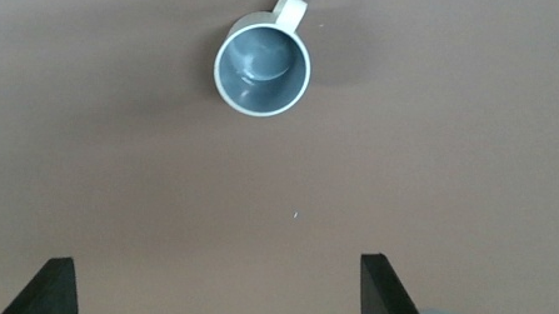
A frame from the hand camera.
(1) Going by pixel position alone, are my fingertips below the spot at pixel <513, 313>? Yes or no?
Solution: no
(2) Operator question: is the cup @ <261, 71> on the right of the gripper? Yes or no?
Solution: yes
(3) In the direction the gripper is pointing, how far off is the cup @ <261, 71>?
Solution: 35.2 centimeters
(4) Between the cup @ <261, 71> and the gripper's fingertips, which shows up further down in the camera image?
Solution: the gripper's fingertips
